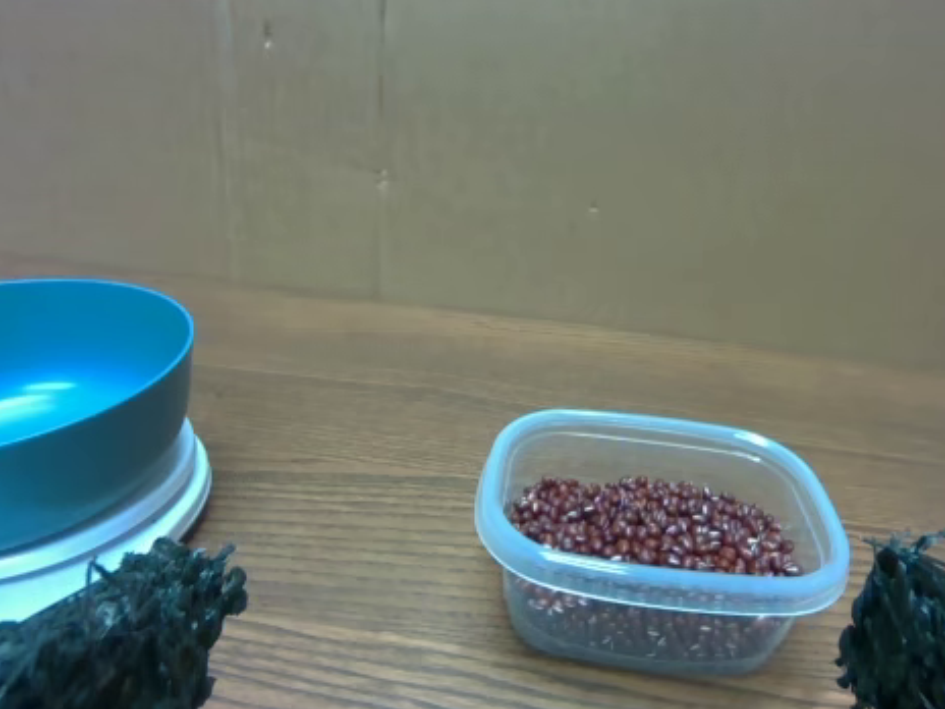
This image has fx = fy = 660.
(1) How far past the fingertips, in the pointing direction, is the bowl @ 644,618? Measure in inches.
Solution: 4.7 in or so.
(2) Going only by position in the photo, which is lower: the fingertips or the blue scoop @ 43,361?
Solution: In the photo, the fingertips appear lower than the blue scoop @ 43,361.
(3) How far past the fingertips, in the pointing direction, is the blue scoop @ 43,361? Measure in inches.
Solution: 9.7 in or so.
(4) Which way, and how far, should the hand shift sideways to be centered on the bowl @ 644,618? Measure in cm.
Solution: It comes to 3.8 cm to the right.
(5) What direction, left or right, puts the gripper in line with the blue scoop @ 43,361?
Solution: The blue scoop @ 43,361? left.
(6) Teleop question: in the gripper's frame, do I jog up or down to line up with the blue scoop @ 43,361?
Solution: Go down.
